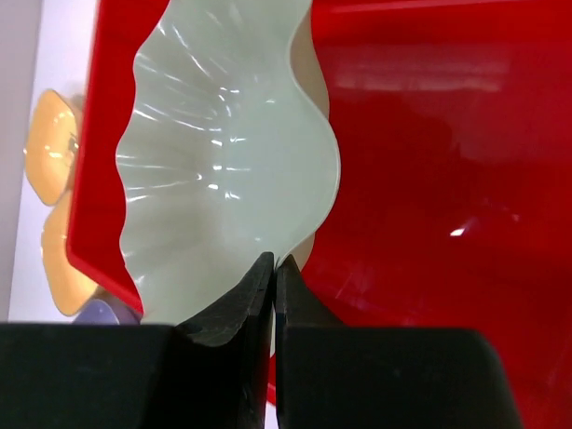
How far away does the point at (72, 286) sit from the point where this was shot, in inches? 19 in
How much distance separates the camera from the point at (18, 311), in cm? 64 cm
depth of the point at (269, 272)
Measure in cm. 12 cm
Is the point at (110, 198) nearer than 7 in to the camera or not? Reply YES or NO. NO
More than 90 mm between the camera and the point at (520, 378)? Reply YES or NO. YES
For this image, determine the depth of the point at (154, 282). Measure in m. 0.22 m
